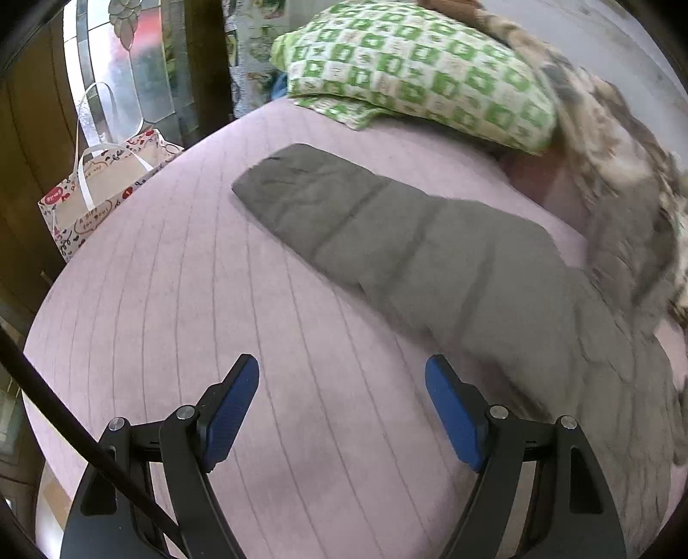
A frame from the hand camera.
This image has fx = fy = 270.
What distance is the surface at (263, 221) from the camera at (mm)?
255
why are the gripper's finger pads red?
They aren't red, the pads are blue.
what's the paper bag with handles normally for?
It's normally used for carrying shopping or gifts.
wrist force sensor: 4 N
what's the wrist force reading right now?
4 N
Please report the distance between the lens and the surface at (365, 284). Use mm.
206
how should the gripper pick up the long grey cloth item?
Pinch a fold of the fabric firmly and lift slowly so it doesn't snag or drag.
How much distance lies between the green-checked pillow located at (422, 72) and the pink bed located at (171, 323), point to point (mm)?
467
